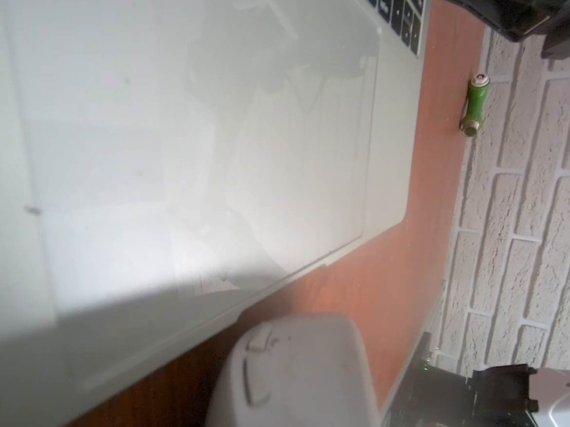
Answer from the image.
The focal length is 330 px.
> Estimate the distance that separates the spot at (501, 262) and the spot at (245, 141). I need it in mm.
roughly 701 mm
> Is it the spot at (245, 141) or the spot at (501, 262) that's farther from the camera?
the spot at (501, 262)
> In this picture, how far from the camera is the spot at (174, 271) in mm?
roughly 69 mm
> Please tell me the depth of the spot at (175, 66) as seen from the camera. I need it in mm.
roughly 64 mm
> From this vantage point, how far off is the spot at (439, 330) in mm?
roughly 704 mm
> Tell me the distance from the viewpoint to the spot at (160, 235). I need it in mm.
roughly 65 mm
